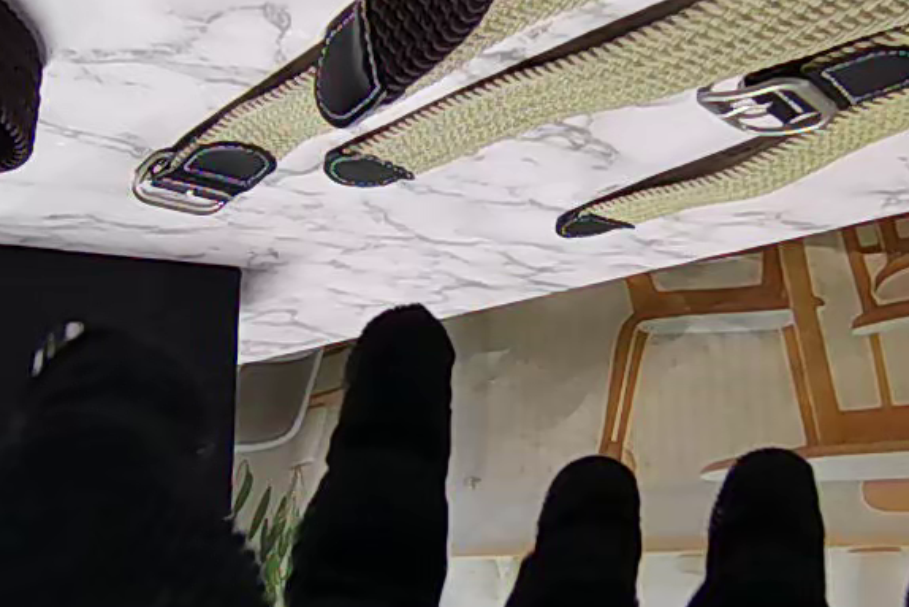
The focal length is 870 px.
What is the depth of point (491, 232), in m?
0.467
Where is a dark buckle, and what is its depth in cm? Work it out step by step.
Position in the image: (779, 106)
Endpoints: (702, 105), (836, 105)
Size in the image = 836 - 702 = 134 px
Physical size ≈ 4.8 cm
Distance = focal length · physical size / size in the image = 870 · 4.8 / 134 = 31.2 cm
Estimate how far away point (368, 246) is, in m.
0.484
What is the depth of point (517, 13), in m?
0.255
